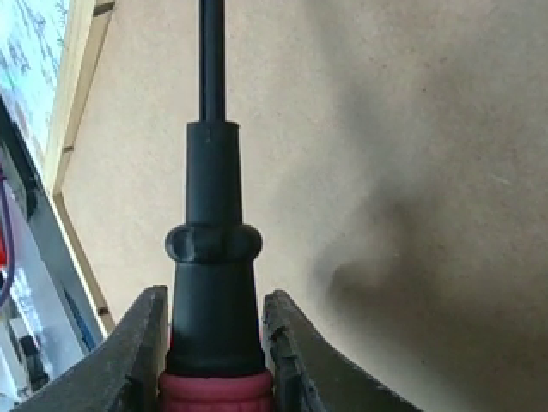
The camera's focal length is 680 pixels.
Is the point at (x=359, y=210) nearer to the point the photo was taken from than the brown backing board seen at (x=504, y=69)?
Nope

